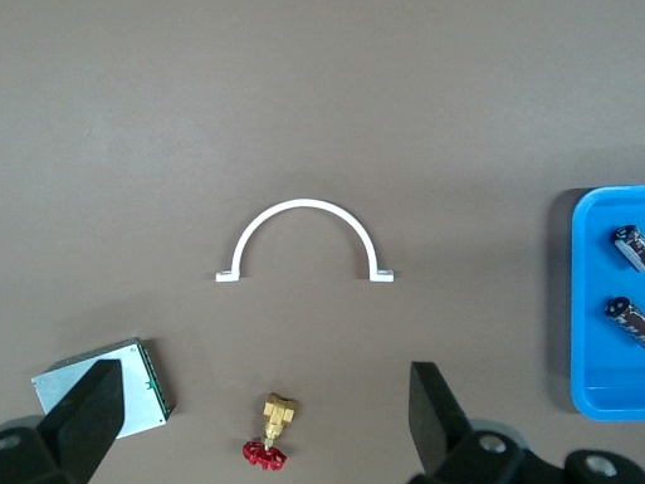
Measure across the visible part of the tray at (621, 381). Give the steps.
Actual size ≈ 26.1 cm
Edge pixels: (633, 186), (633, 419)
Apparent size = 419 − 186 = 233 px
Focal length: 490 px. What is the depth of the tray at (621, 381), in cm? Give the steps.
Distance from the camera = focal length × actual size ÷ apparent size = 490 × 26.1 ÷ 233 = 54.9 cm
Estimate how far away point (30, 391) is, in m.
0.585
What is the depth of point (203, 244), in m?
0.567
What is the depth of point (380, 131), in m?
0.551
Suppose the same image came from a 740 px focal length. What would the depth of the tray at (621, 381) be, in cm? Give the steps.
Distance from the camera = focal length × actual size ÷ apparent size = 740 × 26.1 ÷ 233 = 82.9 cm
